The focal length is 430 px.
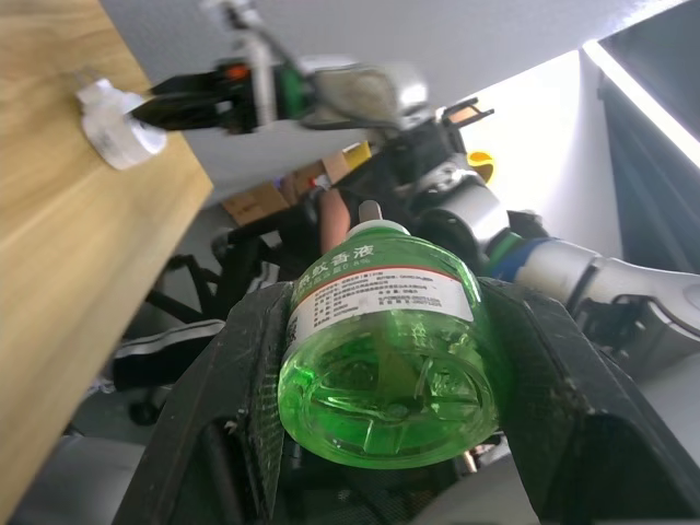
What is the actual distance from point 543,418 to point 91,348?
1.046 feet

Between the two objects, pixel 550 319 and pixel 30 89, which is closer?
pixel 550 319

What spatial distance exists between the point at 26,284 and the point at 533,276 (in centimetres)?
34.9

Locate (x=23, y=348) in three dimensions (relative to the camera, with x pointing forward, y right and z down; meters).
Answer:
(0.255, -0.199, 0.052)

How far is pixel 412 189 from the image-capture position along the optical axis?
0.38 metres

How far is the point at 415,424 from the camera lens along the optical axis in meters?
0.08

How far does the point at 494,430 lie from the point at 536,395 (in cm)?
1.8

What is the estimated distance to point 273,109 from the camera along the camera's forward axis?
0.36 metres

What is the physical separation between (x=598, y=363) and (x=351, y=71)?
32.5 centimetres

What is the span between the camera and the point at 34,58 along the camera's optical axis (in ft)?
1.14

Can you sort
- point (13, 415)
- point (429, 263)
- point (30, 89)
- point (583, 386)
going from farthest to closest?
point (30, 89), point (13, 415), point (429, 263), point (583, 386)

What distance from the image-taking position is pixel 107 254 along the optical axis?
345 millimetres

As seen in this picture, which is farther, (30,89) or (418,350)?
(30,89)

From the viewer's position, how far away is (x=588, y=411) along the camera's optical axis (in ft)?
0.19

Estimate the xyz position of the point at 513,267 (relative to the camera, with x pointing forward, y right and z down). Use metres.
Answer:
(0.332, 0.123, 0.004)

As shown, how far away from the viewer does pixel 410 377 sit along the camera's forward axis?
0.247 feet

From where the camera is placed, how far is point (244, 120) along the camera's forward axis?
14.40 inches

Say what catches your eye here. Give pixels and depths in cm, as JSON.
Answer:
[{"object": "bottle", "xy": [383, 351], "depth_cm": 7.2}]
